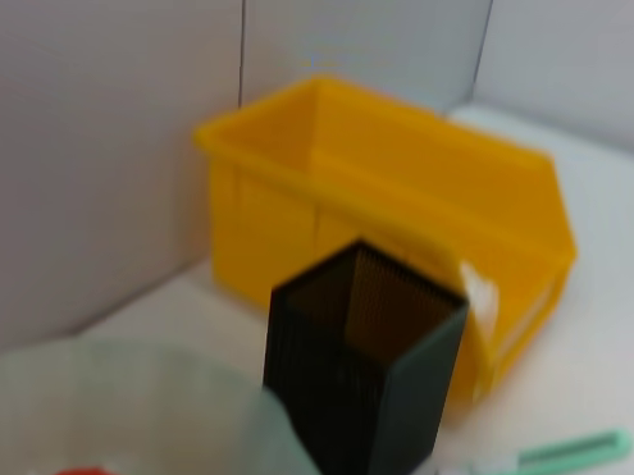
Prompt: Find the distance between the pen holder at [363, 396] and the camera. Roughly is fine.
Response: Its depth is about 0.36 m.

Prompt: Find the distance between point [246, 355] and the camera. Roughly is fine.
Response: Its depth is about 0.50 m.

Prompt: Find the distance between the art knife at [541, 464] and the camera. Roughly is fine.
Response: Its depth is about 0.45 m.

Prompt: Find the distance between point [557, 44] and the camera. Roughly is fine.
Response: Its depth is about 0.81 m.

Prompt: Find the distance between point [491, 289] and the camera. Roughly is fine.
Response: Its depth is about 0.52 m.

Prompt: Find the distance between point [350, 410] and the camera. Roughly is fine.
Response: Its depth is about 0.37 m.

